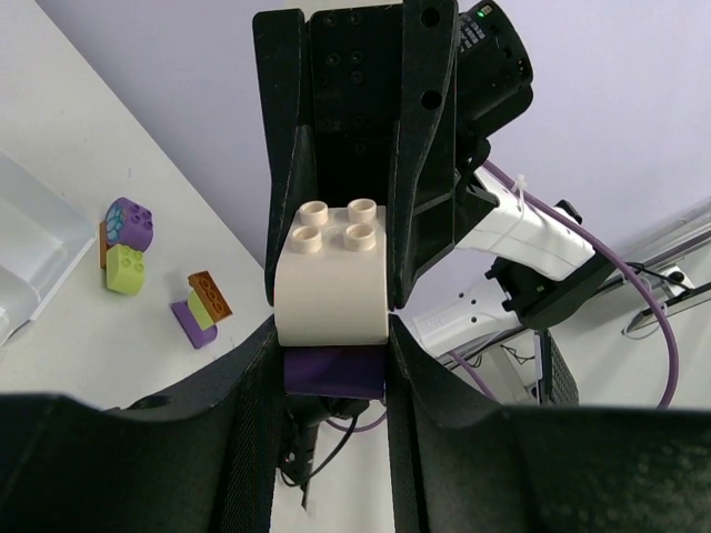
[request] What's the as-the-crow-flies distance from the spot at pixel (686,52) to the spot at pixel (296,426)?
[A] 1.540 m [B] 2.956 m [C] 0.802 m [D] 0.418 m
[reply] [C] 0.802 m
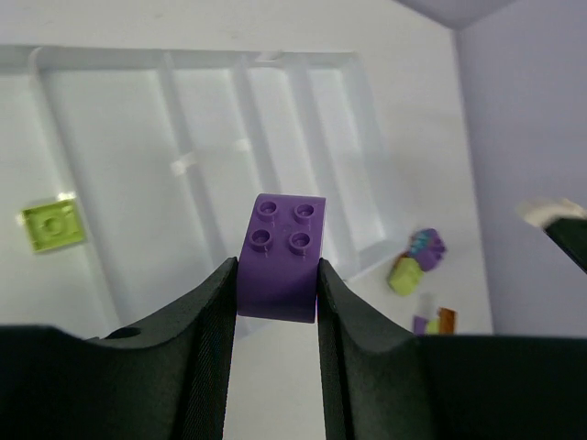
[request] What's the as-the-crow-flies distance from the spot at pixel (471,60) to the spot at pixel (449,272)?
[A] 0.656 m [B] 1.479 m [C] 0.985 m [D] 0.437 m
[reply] [D] 0.437 m
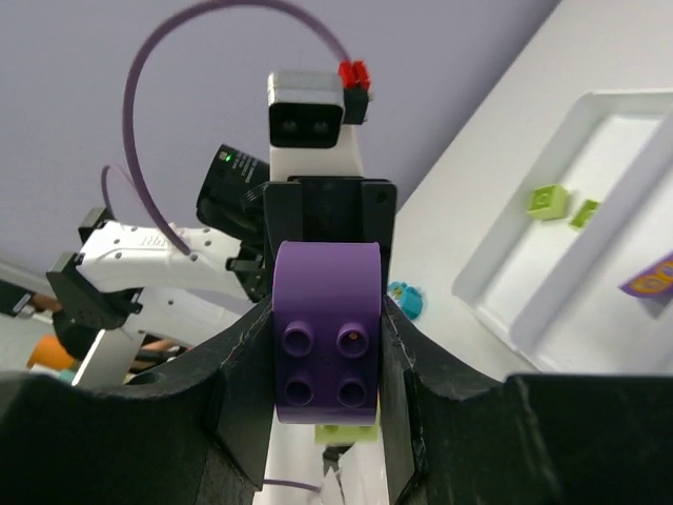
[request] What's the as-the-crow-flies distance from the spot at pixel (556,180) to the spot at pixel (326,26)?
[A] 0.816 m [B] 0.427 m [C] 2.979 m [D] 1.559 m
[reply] [B] 0.427 m
